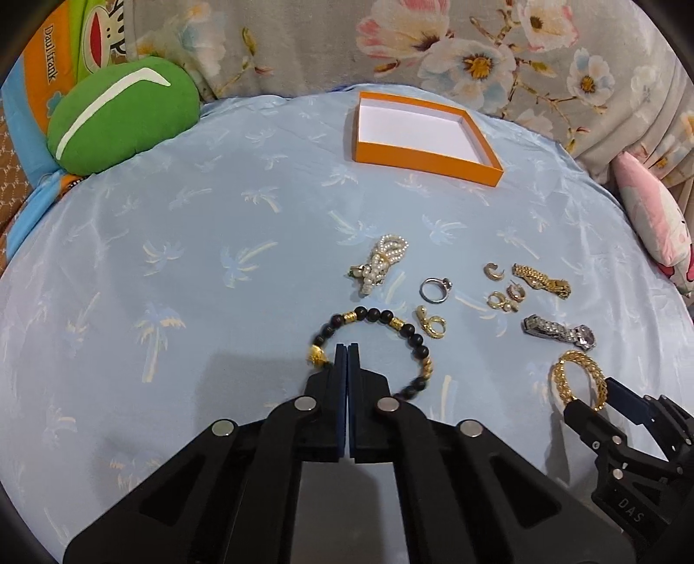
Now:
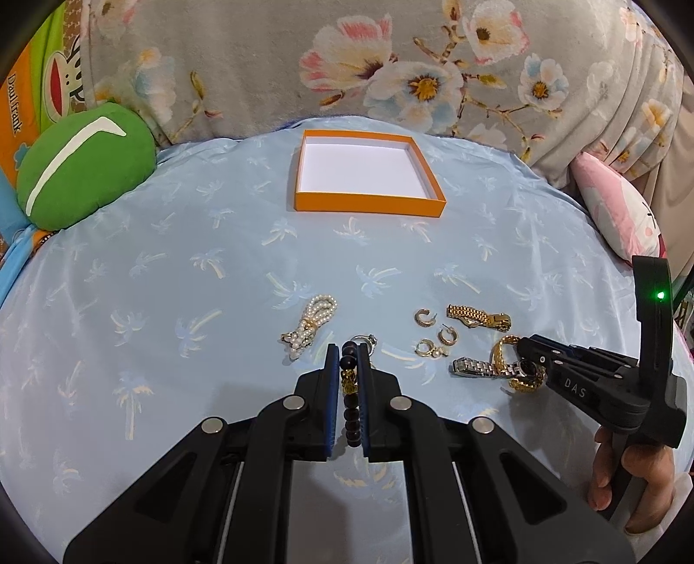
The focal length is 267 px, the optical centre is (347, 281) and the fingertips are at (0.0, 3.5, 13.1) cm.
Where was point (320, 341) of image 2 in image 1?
[391, 281]
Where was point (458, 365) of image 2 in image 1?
[530, 322]
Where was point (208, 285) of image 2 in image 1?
[262, 218]
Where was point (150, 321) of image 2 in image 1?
[190, 251]
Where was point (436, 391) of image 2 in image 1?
[509, 345]
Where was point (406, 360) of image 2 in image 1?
[479, 310]
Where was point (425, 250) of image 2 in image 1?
[485, 211]
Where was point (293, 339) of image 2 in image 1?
[366, 272]
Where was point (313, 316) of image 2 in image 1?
[385, 253]
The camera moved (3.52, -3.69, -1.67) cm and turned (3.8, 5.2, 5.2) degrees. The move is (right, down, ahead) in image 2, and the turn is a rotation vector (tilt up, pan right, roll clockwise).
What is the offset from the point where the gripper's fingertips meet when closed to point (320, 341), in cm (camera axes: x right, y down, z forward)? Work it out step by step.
Same point in image 1: (391, 281)
Lens distortion: small
With the camera's turn undone = (391, 281) rotated by (-3.8, -5.2, -5.2) degrees = (367, 296)
Parallax in x = 367 − 320 = 47 px
Pixels from centre = 367 − 347 = 20 px
Depth = (focal length × move right − pixels from centre × move ahead) / parallax = (267 × 3.52 − 20 × (-1.67)) / 47 = (939.84 − (-33.4)) / 47 = 973.24 / 47 = 20.7 cm
Right of the camera = (x − centre x) × depth / focal length = (320 − 347) × 20.7 / 267 = -2.1 cm
Down from the camera = (y − centre y) × depth / focal length = (341 − 281) × 20.7 / 267 = 4.7 cm
Offset = (right, down, depth) − fingertips = (-2.1, 4.7, 20.7) − (0.0, 3.5, 13.1) = (-2.1, 1.2, 7.6) cm
Between the fingers? no
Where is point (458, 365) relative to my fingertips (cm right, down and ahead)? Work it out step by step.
Same point in image 1: (530, 322)
Lens distortion: too large to triangulate
Estimated depth ≈ 19.0 cm
Right of the camera ≈ 8.8 cm
Down from the camera ≈ 6.6 cm
Offset = (right, down, depth) − fingertips = (8.8, 6.6, 19.0) − (0.0, 3.5, 13.1) = (8.8, 3.1, 5.9) cm
Between the fingers? no
